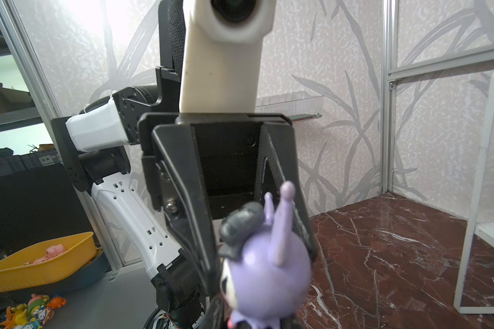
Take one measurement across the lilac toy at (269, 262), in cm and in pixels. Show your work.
Real size ≈ 2.9 cm
Endpoints: (222, 271), (308, 255)
Size in pixels = √((308 - 222)² + (271 - 255)²) = 87 px
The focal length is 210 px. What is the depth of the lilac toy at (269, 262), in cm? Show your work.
Distance from the camera = focal length × real size / size in pixels = 210 × 2.9 / 87 = 7.0 cm
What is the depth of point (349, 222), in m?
0.67
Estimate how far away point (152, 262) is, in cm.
37.8
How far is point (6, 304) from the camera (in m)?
0.57
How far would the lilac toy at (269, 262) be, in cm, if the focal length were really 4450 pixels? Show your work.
Distance from the camera = focal length × real size / size in pixels = 4450 × 2.9 / 87 = 148.3 cm
